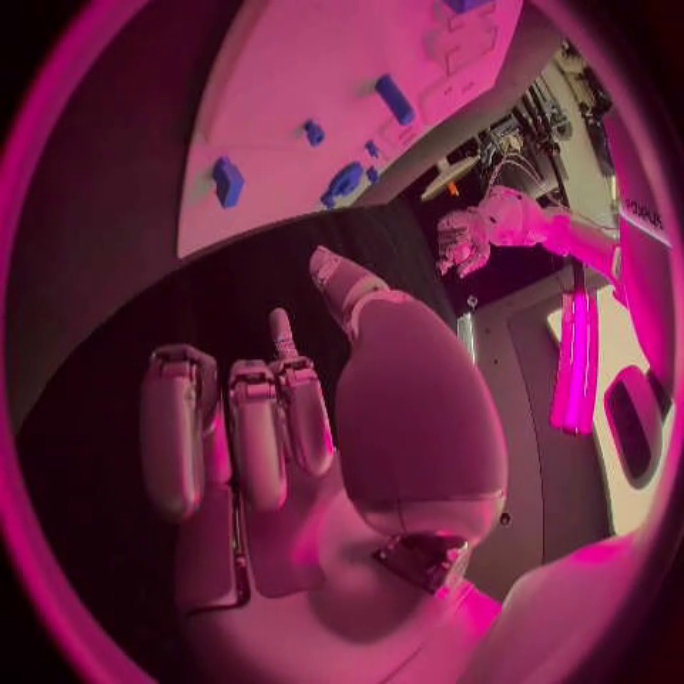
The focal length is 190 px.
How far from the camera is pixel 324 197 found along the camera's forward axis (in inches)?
10.84

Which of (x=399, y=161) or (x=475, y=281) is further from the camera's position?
(x=475, y=281)

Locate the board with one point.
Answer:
[329, 59]

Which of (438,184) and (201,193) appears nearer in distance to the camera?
(201,193)

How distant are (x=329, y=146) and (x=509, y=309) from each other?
3.102 metres

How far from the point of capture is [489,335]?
2.096 metres

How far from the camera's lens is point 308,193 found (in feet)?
0.790

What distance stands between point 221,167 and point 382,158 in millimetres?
300

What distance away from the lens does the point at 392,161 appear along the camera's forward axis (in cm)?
32.1

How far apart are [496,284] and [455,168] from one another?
1.909 meters

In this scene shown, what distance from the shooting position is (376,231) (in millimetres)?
1259

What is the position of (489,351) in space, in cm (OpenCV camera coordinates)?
(190.9, 9.3, 195.7)

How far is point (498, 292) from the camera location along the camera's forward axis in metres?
2.274

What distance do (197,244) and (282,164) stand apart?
0.350ft

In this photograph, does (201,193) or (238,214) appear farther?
(238,214)

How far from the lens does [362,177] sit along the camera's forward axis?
31.1 centimetres

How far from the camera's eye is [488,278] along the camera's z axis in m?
2.294

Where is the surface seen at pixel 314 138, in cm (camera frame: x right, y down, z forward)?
(-1.7, -11.9, 10.9)
